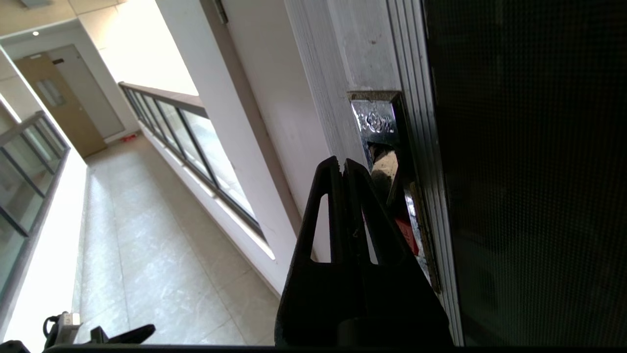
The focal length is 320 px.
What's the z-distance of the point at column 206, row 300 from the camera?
Around 218.3 centimetres.
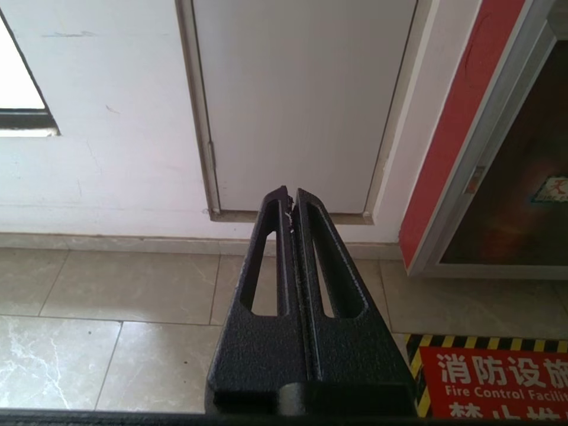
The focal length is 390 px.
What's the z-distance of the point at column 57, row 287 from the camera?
Around 133.3 centimetres.
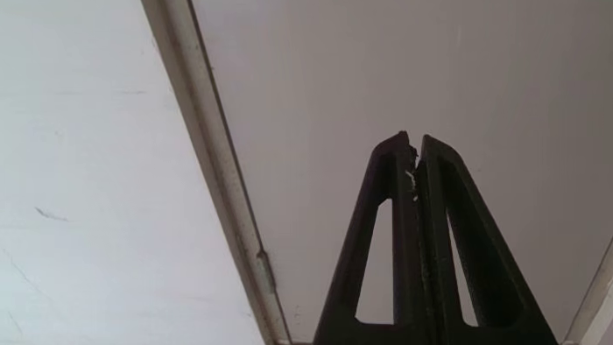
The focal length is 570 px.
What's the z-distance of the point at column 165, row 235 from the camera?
Around 79.3 centimetres.
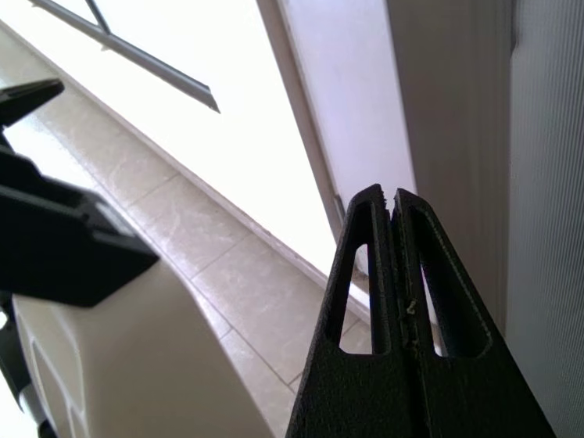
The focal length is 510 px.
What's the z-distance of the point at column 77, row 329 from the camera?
Around 25.8 centimetres.
